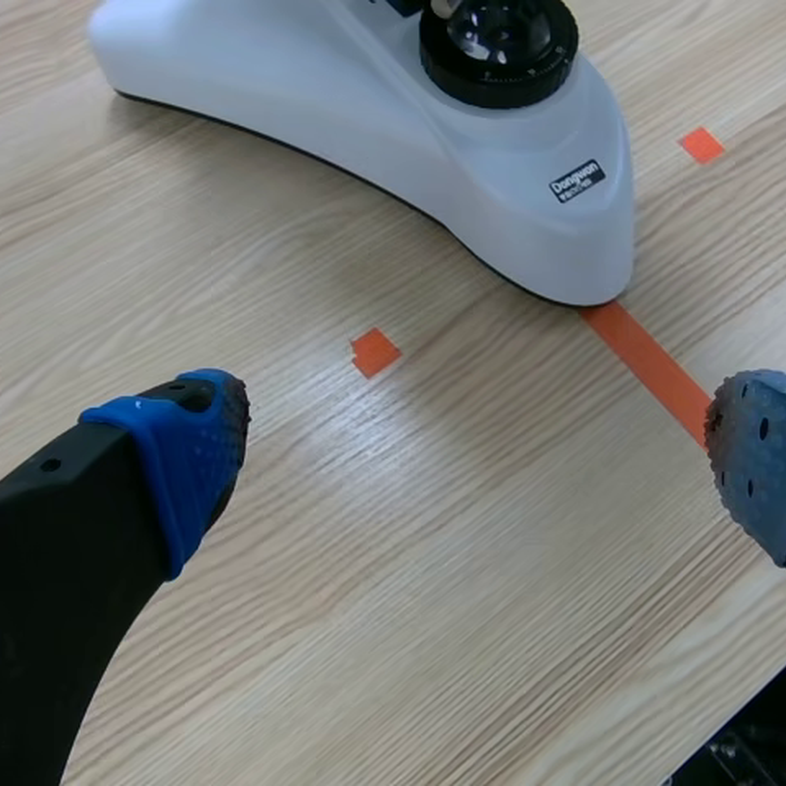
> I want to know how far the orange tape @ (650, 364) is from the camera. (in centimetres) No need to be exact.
30 cm
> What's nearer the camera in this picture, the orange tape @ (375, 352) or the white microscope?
The white microscope
